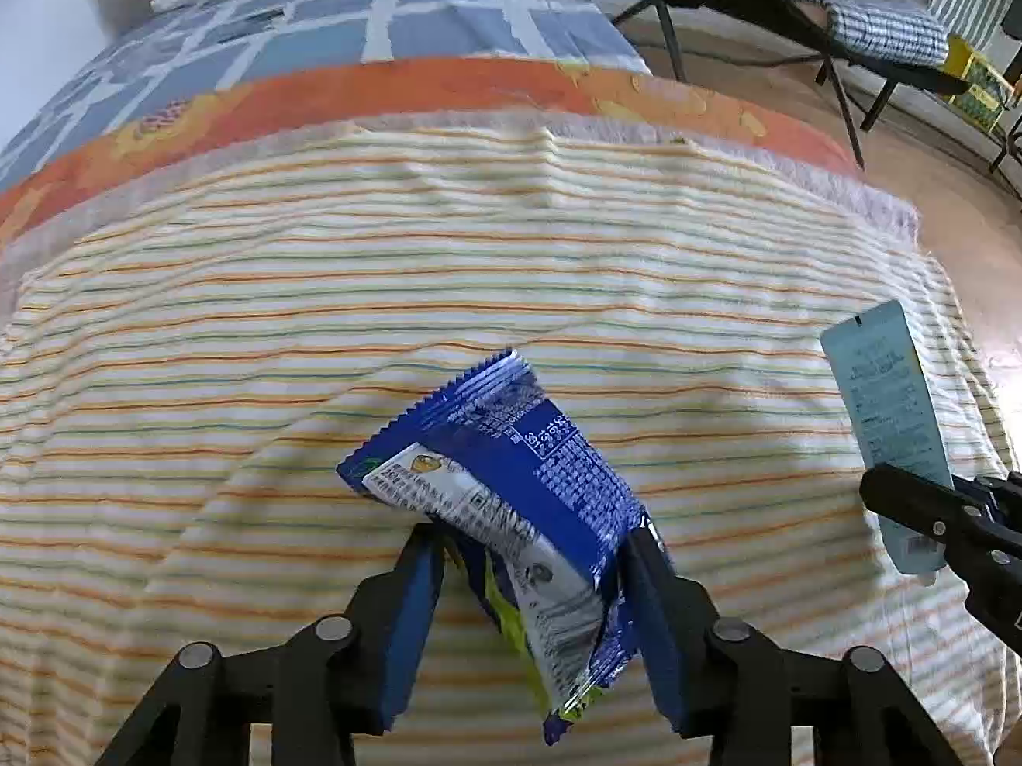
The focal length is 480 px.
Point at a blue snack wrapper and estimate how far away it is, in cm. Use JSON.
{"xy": [537, 516], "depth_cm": 10.6}
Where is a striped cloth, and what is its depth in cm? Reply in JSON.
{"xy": [180, 384], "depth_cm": 13.5}
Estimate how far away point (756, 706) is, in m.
0.054
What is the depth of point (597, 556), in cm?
10.4
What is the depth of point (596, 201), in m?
0.193
